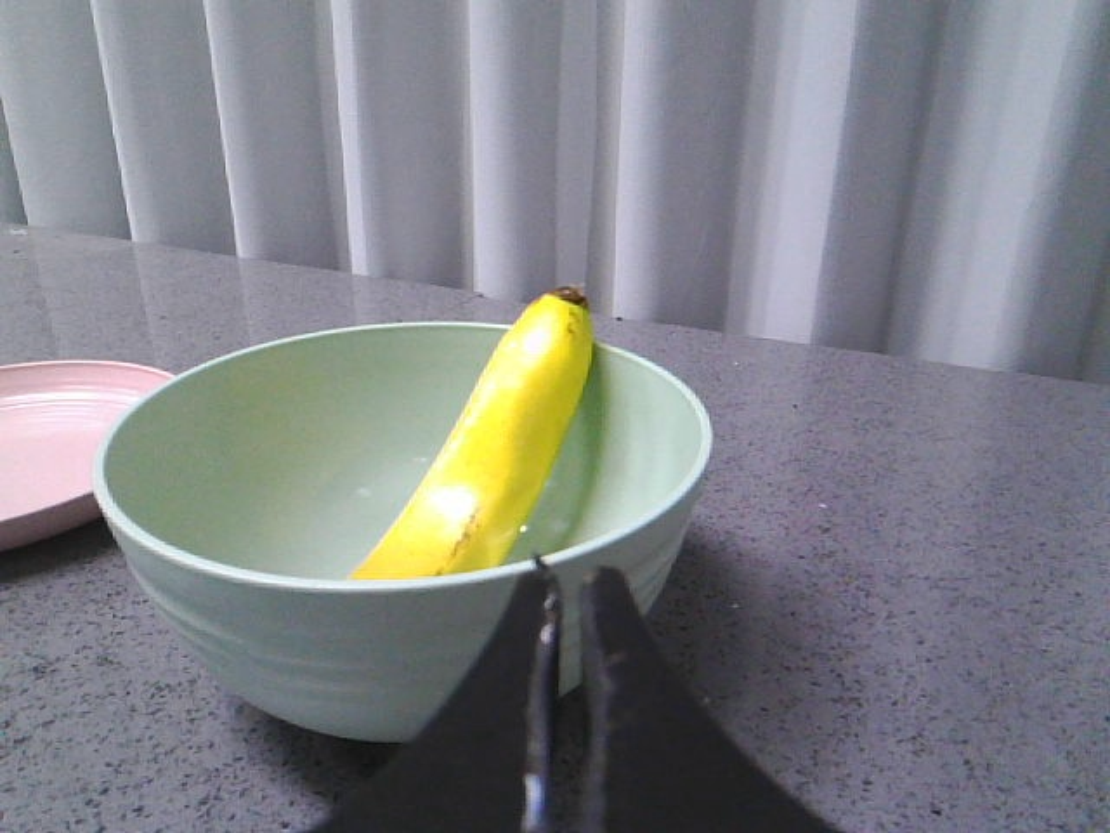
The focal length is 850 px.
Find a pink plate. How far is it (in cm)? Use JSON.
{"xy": [59, 406], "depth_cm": 49.0}
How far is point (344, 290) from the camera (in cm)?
77.2
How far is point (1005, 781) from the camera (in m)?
0.269
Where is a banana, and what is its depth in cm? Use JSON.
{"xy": [479, 490], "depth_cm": 31.2}
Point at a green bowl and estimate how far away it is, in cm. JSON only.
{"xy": [261, 472], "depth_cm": 34.2}
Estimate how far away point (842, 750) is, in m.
0.280
